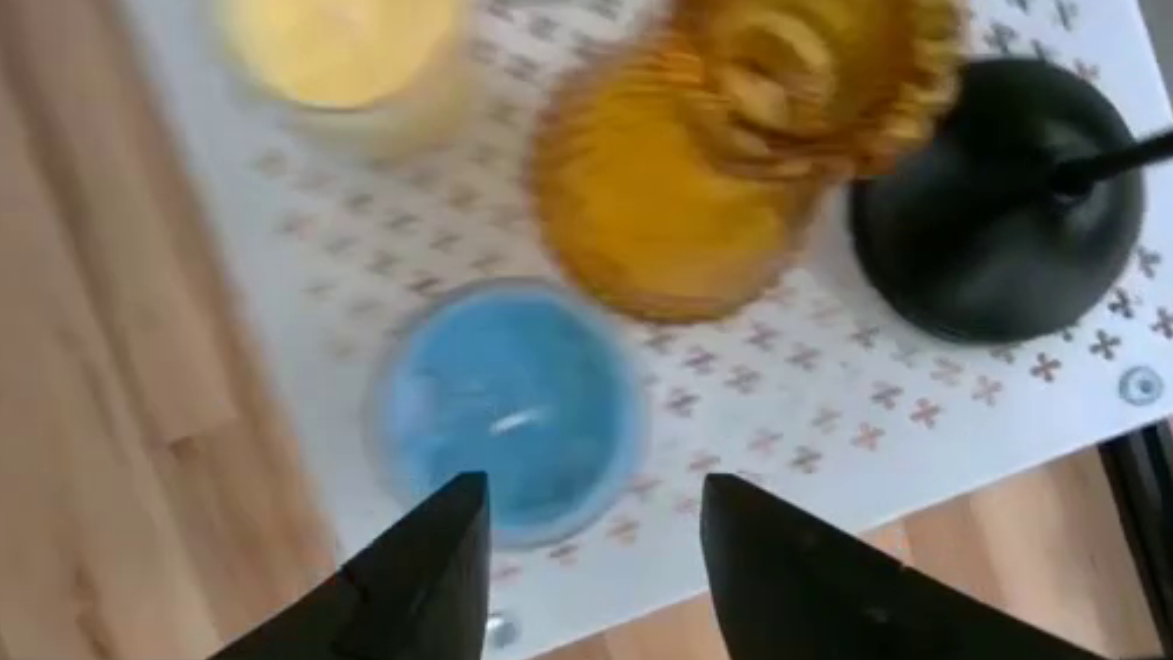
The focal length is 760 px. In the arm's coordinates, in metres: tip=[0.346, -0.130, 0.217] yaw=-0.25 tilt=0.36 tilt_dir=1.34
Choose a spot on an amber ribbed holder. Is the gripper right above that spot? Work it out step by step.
Amber ribbed holder: at (733, 124)
Where the gripper would land: (582, 451)
Error right in the image: about 0.016 m
Error up in the image: about 0.052 m
Image right, in the arm's axes = (cos(yaw), sin(yaw)) = (cos(-0.25), sin(-0.25)) = (0.969, -0.247)
Image up, in the arm's axes = (-sin(yaw), cos(yaw)) = (0.247, 0.969)
Move = error right * image right + error up * image up = 0.016 * (0.969, -0.247) + 0.052 * (0.247, 0.969) = (0.028, 0.046) m
Goal = tip + move = (0.346, -0.130) + (0.028, 0.046) = (0.374, -0.084) m
Length of the move = sqrt(0.028^2 + 0.046^2) = 0.054 m
Lined up (within 0.02 m)? 0.054 >= 0.02, so no
